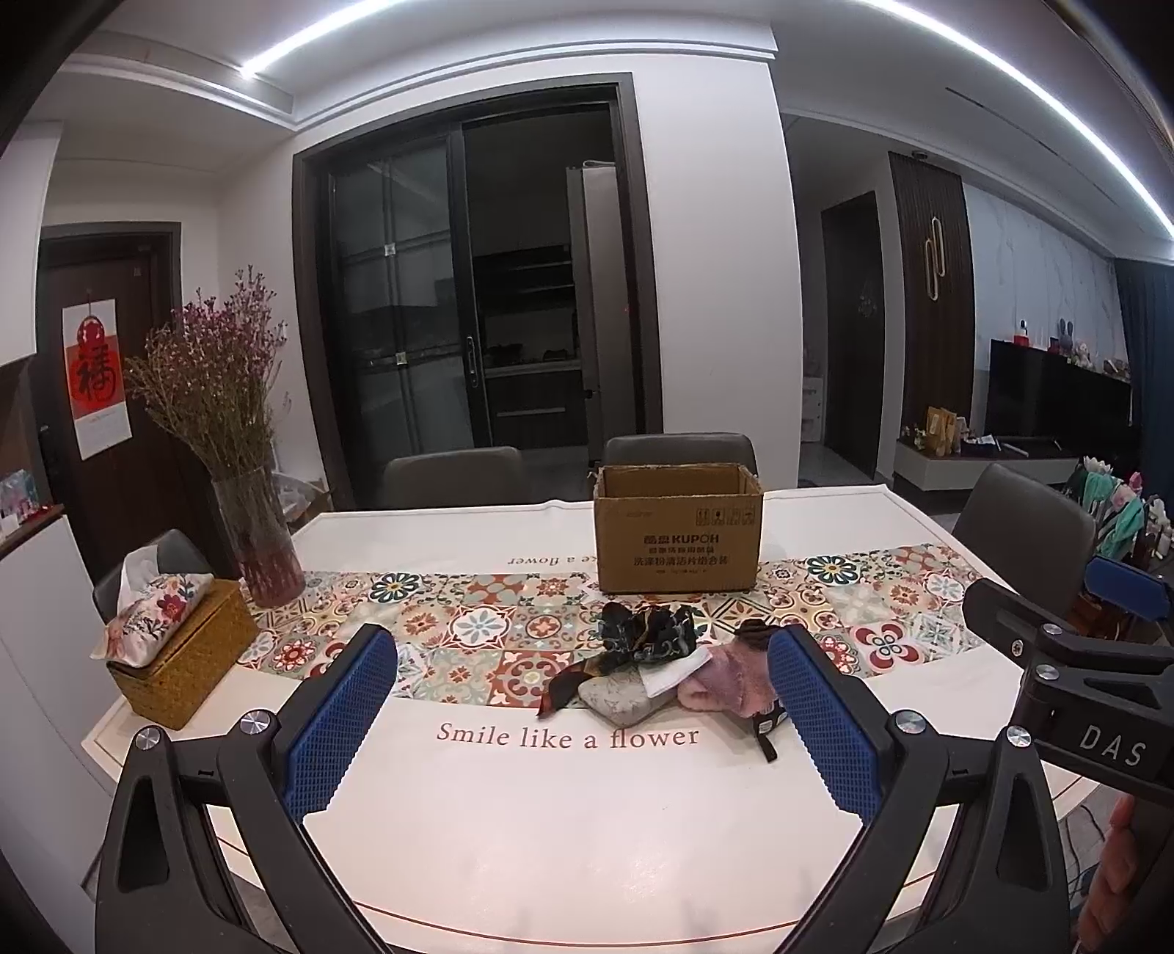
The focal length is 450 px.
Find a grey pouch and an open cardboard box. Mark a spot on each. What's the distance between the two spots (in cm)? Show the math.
Grey pouch: pixel (620, 693), depth ≈ 44.4 cm
Open cardboard box: pixel (679, 528), depth ≈ 59.7 cm
Offset across the image ≈ 18.9 cm
Depth offset = 59.7 − 44.4 = 15.3 cm
Distance = √(offset across the image² + depth offset²) = √(18.9² + 15.3²) = 24.3 cm
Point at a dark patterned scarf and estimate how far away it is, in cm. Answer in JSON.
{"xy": [646, 633], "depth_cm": 47.5}
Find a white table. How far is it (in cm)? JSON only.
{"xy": [587, 829], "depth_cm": 31.6}
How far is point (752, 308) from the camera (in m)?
1.539
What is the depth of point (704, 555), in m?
0.608
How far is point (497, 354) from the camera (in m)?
3.860
